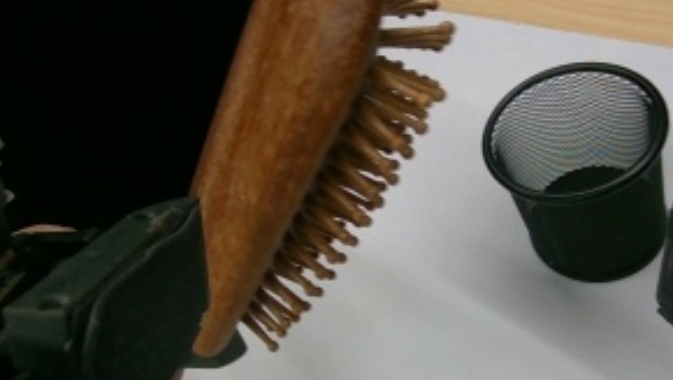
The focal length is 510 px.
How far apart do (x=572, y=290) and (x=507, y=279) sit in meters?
0.041

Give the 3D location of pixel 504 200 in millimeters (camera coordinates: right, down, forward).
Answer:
(122, 8, 354)

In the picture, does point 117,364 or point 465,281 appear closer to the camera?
point 117,364

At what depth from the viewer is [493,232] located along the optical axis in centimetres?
34.4

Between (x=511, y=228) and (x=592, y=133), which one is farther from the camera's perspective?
(x=511, y=228)

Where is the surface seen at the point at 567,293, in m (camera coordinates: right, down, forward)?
(0.141, 0.063, 0.294)

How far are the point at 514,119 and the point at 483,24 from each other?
0.235 meters

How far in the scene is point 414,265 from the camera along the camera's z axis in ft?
1.194

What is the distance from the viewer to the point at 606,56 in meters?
0.379

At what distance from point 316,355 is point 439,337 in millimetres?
93

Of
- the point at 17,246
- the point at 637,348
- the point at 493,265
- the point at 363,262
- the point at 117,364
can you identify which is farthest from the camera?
the point at 363,262

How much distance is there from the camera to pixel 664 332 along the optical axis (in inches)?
10.03

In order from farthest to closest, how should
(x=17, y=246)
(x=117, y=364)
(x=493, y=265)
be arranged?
(x=493, y=265), (x=17, y=246), (x=117, y=364)

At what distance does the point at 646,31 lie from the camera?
397 mm

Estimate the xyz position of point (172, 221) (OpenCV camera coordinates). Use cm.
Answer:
(-2.4, 0.5, 7.9)

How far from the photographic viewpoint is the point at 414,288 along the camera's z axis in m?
0.353

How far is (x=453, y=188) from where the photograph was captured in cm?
38.4

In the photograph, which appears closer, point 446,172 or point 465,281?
point 465,281

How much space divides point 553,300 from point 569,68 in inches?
5.45

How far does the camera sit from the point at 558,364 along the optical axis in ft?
0.903

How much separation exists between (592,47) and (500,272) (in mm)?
210

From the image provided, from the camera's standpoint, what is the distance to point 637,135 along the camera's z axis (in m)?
0.249
